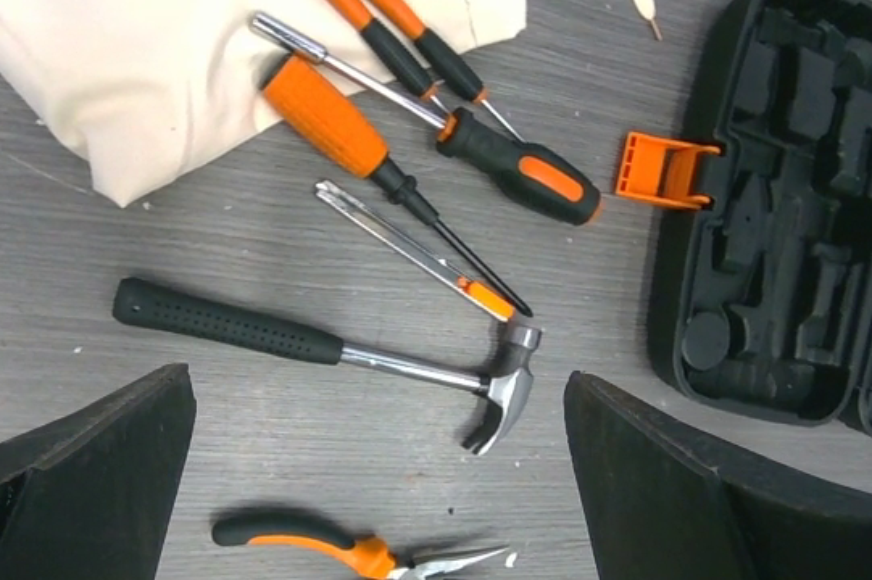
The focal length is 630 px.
Would it be wrong to say the hammer seen at column 145, row 305 is in the right half of the picture?
Answer: Yes.
Setting something down next to the hammer seen at column 145, row 305 but not between the large screwdriver seen at column 298, row 92 and the hammer seen at column 145, row 305, which side of the hammer seen at column 145, row 305 should it go, right or left?
Answer: Left.
After rotating this photo by 360 degrees, is the large screwdriver seen at column 298, row 92 to the left or right of the orange-and-black screwdriver seen at column 453, row 68?
Answer: Left.
